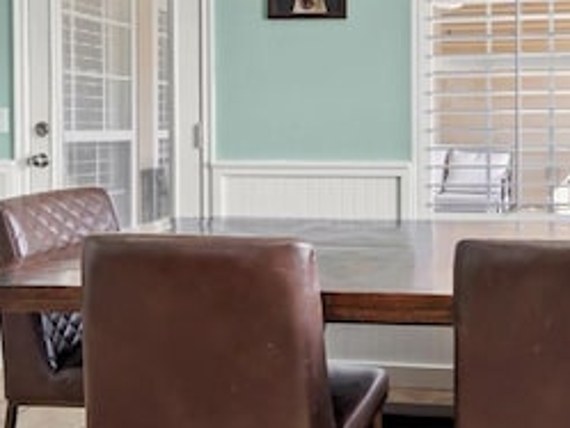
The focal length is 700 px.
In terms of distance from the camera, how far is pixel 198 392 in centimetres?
141

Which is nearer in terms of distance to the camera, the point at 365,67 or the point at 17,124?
the point at 365,67

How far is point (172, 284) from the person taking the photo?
1.37 metres

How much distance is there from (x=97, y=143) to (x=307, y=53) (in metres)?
1.15

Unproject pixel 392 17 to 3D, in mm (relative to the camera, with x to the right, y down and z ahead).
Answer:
(463, -856, 2981)

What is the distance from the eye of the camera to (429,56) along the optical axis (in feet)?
9.69

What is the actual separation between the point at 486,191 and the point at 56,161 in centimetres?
205

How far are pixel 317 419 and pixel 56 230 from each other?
3.83 ft

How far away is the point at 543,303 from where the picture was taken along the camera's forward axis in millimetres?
1133

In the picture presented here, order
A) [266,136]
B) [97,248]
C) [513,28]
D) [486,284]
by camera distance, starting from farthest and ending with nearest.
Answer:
[266,136] > [513,28] > [97,248] > [486,284]

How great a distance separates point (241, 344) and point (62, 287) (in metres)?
0.49

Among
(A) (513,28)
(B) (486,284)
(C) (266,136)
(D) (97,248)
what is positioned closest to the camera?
(B) (486,284)

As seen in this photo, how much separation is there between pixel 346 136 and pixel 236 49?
0.65m

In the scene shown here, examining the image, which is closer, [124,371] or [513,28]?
[124,371]

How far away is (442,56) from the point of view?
294cm

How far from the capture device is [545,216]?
285 centimetres

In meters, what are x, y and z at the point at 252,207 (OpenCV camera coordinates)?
(-0.12, -0.04, 3.34)

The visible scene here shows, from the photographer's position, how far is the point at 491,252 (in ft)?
3.80

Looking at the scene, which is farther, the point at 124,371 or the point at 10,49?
the point at 10,49

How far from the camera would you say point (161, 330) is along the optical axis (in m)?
1.40

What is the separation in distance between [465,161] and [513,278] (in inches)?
74.0

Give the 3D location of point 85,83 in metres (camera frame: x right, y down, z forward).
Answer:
(-0.92, -0.64, 3.64)

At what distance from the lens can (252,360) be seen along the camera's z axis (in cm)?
136
